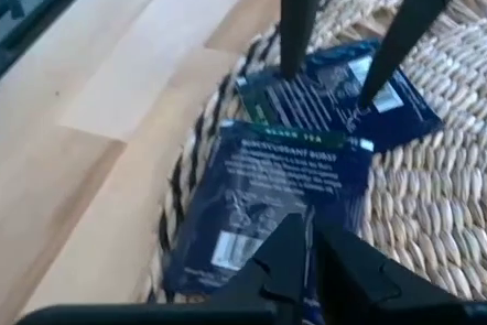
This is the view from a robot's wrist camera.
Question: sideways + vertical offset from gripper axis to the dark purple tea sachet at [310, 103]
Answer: right: 4 mm and up: 26 mm

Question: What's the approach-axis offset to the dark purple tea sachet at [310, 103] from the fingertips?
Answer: 67 mm

